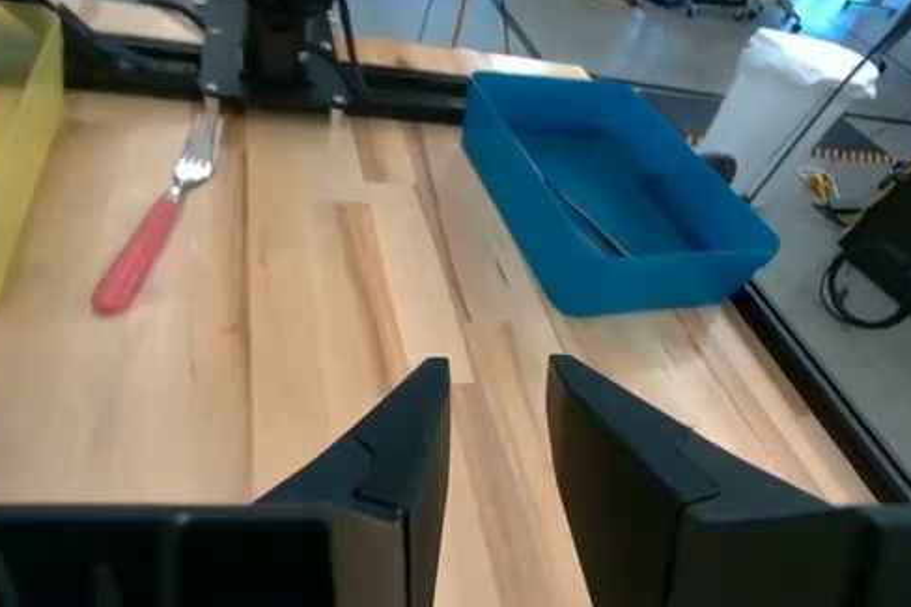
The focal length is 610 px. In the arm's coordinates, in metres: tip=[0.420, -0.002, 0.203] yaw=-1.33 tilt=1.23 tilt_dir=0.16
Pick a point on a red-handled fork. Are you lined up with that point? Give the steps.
Red-handled fork: at (122, 281)
Spot straight below the gripper: below the picture
Error right in the picture ≈ -0.165 m
Error up in the picture ≈ 0.202 m
Picture right, in the arm's axes = (cos(yaw), sin(yaw)) = (cos(-1.33), sin(-1.33)) = (0.238, -0.971)
Picture up, in the arm's axes = (-sin(yaw), cos(yaw)) = (0.971, 0.238)
Move = error right × picture right + error up × picture up = -0.165 × (0.238, -0.971) + 0.202 × (0.971, 0.238) = (0.157, 0.208) m
New position = tip + move = (0.420, -0.002) + (0.157, 0.208) = (0.577, 0.206) m
Distance to move = √(0.157² + 0.208²) = 0.261 m
Lined up (within 0.02 m)? 0.261 ≥ 0.02, so no
